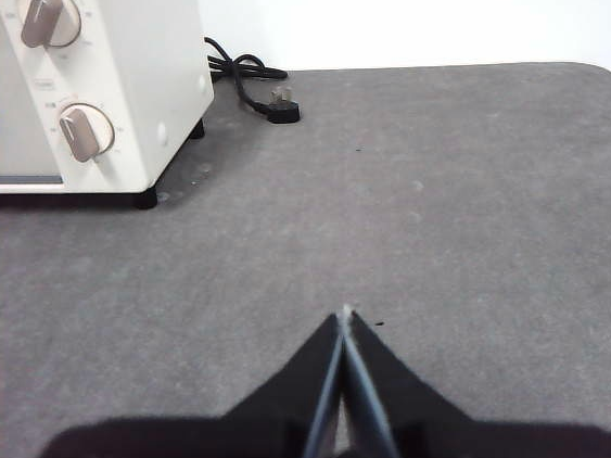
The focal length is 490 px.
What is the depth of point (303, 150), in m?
0.498
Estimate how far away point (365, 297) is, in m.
0.311
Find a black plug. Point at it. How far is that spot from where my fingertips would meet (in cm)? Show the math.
Where the fingertips would meet: at (346, 323), depth ≈ 13.4 cm
Black plug: at (284, 111), depth ≈ 55.8 cm
Forward = object depth − fingertip depth = 55.8 − 13.4 = 42.4 cm
Right of the fingertips ≈ -7.1 cm
Down from the fingertips ≈ -16.1 cm
Total distance = √(forward² + right² + down²) = √(42.4² + (-7.1)² + (-16.1)²) = 45.9 cm
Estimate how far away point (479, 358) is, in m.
0.269
